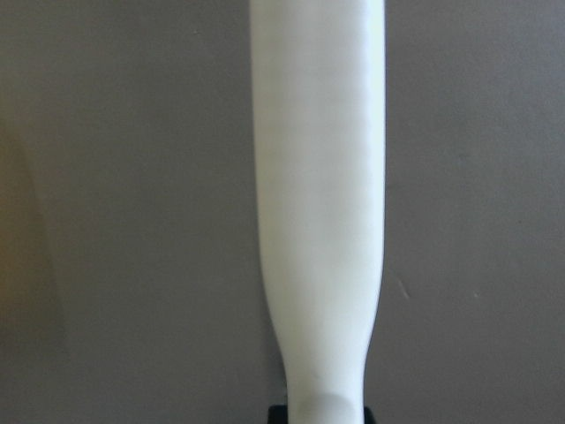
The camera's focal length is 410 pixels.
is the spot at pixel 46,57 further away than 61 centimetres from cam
No.
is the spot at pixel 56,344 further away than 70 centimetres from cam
No.
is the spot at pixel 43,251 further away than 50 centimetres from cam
No.
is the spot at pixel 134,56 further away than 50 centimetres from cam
No.
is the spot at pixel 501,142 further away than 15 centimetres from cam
Yes.
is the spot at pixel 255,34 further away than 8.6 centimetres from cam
Yes.
